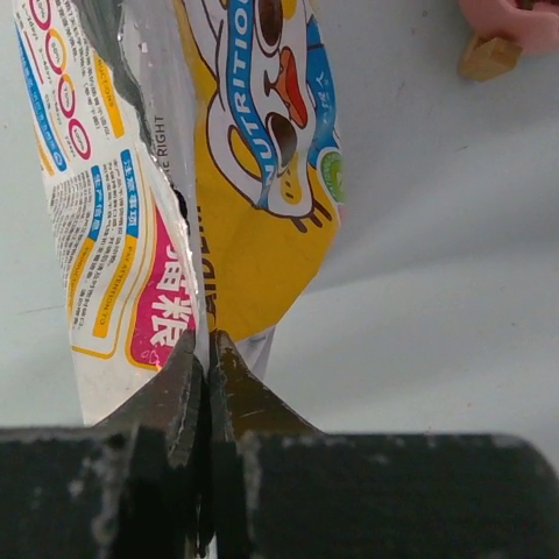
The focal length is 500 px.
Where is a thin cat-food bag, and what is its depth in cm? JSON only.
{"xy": [182, 90], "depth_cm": 15.3}
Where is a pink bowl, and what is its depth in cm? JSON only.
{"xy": [545, 28], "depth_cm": 32.1}
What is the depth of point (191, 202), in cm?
15.1
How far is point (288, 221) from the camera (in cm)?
19.5
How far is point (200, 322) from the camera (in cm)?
14.0
